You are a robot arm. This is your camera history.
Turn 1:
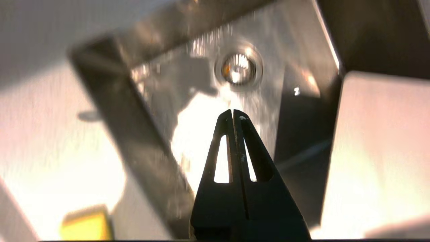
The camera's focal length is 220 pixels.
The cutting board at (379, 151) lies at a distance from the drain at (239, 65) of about 0.317 meters.
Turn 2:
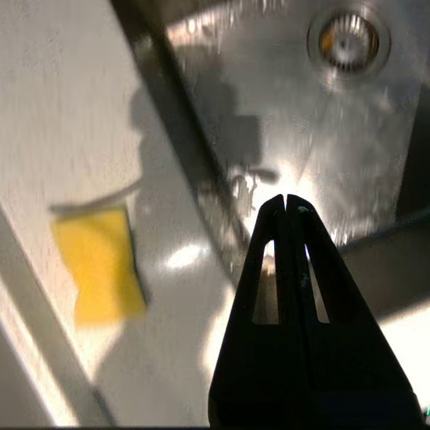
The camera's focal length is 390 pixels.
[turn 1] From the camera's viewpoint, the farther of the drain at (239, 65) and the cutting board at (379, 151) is the drain.
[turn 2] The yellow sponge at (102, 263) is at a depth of 0.332 meters.
